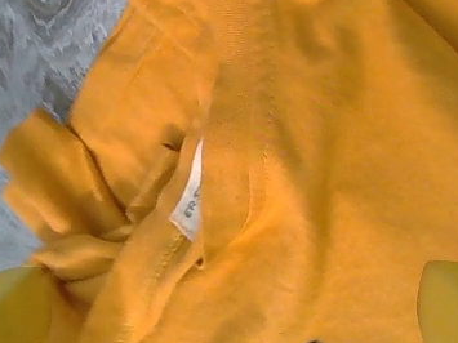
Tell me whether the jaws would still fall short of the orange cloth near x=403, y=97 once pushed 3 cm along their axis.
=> yep
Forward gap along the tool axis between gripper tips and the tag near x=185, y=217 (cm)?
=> about 8.5 cm
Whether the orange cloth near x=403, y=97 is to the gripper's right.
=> yep
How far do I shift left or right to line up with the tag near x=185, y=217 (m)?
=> left: 0.017 m
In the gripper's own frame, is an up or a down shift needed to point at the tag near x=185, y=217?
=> down
